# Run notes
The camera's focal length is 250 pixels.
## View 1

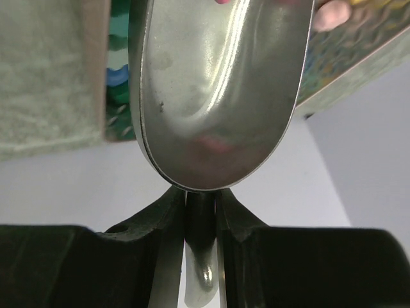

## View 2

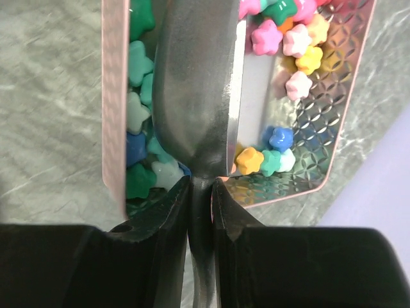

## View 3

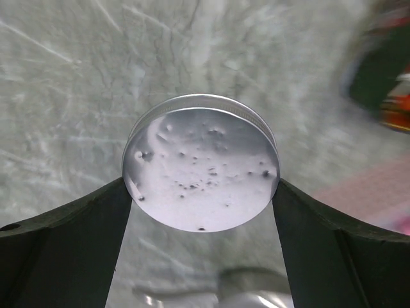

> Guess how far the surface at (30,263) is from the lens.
About 6.6 cm.
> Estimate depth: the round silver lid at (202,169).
About 12.8 cm.
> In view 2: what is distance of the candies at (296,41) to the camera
About 19.0 cm.
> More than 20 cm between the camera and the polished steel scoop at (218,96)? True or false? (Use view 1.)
False.
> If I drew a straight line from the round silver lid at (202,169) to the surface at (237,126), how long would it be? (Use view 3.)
About 2.9 cm.
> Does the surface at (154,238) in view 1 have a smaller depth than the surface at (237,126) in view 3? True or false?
True.
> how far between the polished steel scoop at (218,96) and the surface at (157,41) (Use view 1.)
About 4.0 cm.
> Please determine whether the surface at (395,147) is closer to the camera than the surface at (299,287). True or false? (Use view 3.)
False.
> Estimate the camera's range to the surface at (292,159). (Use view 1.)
About 47.2 cm.
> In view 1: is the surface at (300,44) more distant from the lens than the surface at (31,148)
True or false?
False.
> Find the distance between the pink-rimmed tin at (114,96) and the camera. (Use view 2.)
About 12.3 cm.
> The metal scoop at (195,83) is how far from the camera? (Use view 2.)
About 11.5 cm.
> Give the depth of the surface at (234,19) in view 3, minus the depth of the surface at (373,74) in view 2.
-13.6 cm.
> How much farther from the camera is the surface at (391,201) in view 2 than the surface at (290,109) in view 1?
21.8 cm.
